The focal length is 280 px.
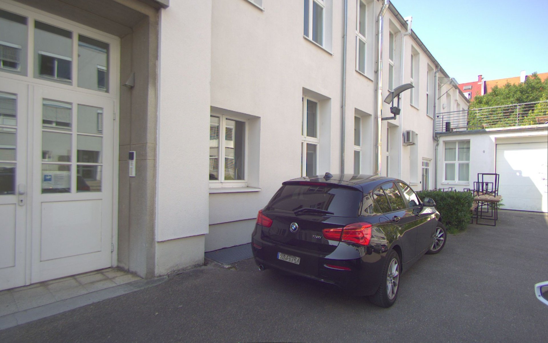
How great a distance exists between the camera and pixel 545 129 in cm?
1339

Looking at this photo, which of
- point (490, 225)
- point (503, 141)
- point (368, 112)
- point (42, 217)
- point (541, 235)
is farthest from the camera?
point (503, 141)

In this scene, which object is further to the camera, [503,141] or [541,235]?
[503,141]

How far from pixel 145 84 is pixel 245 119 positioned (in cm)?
270

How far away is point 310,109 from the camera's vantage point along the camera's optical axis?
8476 millimetres

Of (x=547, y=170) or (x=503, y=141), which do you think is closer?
(x=547, y=170)

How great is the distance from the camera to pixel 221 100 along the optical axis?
16.9 feet

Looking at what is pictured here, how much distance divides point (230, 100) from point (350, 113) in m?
4.84

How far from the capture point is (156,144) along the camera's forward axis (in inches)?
145

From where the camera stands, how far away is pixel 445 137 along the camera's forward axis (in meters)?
16.1

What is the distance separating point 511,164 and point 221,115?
53.2ft

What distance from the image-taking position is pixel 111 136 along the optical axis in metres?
4.05

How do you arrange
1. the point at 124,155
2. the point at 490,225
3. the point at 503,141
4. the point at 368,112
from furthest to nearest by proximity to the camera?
the point at 503,141 → the point at 368,112 → the point at 490,225 → the point at 124,155

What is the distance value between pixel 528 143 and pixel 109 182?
60.5ft

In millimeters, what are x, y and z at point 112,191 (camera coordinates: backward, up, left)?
(-4070, -253, 2376)

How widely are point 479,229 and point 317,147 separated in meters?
4.85

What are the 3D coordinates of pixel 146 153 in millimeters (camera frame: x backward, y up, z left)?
(-3682, 253, 1694)

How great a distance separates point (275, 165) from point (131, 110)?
325 centimetres

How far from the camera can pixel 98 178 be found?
3929 millimetres

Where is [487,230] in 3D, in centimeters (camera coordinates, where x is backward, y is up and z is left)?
(-733, -143, -551)

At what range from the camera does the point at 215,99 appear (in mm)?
5060

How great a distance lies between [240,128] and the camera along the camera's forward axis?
6.27 meters

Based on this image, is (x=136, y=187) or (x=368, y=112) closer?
(x=136, y=187)
